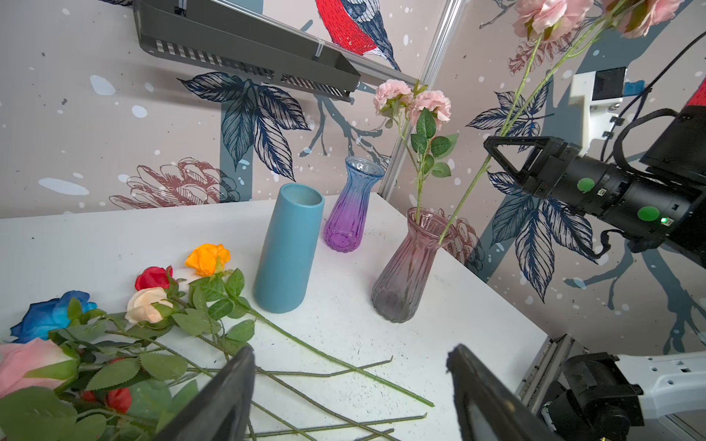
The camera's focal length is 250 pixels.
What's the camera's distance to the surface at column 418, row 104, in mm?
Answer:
Maybe 467mm.
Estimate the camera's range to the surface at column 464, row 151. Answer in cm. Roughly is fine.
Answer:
The camera is 82cm from the surface at column 464, row 151.
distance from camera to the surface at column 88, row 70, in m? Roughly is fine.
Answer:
It's about 0.44m away.
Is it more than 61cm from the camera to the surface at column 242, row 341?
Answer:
no
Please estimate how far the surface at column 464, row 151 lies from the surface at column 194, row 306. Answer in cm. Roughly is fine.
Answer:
Just about 82cm.
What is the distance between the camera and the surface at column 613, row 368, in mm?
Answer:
Close to 375mm.
